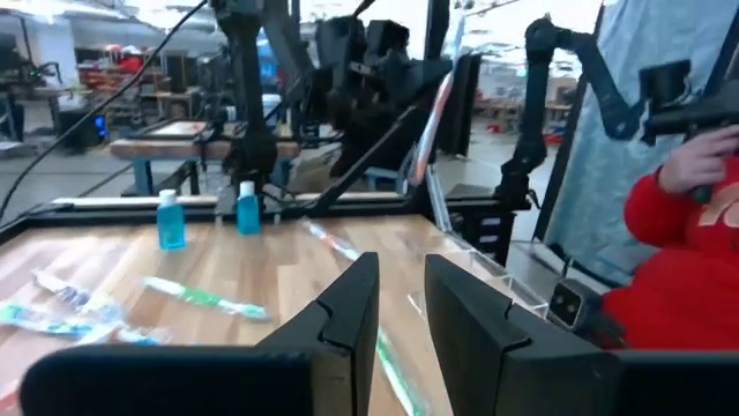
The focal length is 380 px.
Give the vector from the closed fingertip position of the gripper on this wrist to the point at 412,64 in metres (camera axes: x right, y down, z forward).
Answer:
(0.038, -0.195, 0.338)

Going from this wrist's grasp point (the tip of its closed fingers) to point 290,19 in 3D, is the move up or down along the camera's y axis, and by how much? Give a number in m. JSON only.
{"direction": "up", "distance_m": 0.323}

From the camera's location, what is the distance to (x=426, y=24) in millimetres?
757

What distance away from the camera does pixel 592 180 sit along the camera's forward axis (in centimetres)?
231.7

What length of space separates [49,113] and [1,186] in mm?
1387

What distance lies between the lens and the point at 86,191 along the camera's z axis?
10.594 ft

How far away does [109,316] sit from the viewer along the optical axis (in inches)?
15.96

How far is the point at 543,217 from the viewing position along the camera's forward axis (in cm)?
286.0

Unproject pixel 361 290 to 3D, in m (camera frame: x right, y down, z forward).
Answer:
(-0.002, 0.017, 0.080)

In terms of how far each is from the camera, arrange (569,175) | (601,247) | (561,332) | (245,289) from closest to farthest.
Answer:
(561,332) < (245,289) < (601,247) < (569,175)

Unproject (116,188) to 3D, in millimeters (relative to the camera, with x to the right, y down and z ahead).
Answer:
(-2251, -196, 3250)

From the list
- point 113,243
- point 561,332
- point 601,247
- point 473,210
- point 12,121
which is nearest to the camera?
point 561,332

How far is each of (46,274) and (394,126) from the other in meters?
0.607

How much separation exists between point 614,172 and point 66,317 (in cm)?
246.9

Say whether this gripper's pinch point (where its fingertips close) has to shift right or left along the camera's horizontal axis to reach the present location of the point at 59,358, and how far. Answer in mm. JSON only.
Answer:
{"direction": "left", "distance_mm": 40}

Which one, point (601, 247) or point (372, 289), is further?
point (601, 247)

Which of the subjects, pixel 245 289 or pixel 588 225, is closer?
pixel 245 289

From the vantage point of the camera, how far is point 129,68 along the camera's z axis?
161.35 inches

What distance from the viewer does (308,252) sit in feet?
1.979

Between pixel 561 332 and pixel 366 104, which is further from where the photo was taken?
pixel 366 104

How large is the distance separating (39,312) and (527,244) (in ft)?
9.548

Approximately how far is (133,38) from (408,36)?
4.739 metres

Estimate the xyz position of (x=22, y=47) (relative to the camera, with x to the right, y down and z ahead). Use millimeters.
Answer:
(-3677, -1714, 3893)

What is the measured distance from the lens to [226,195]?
74.3cm

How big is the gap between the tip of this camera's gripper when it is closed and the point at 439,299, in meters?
0.018

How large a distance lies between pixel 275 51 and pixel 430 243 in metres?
0.407

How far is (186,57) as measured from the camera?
139.87 inches
